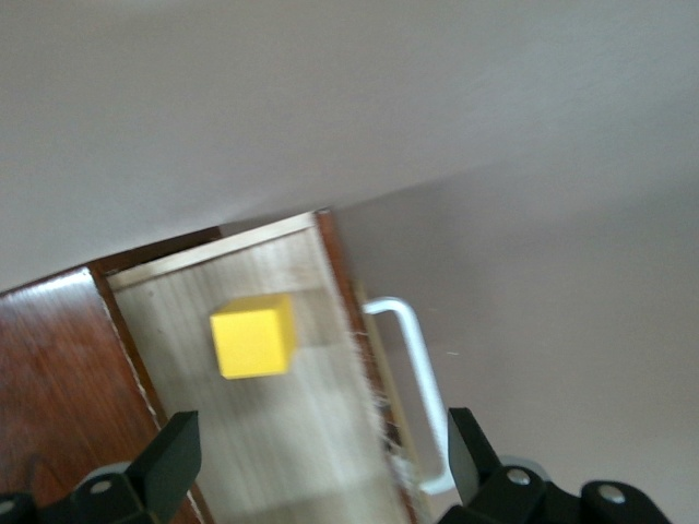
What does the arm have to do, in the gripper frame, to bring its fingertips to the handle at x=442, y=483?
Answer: 11.9 cm to the right / 23.1 cm down / 29.7 cm forward.
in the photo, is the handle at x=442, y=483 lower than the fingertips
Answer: Yes.
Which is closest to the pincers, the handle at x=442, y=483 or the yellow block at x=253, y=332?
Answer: The yellow block.
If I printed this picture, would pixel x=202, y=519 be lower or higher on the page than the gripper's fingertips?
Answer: Lower.
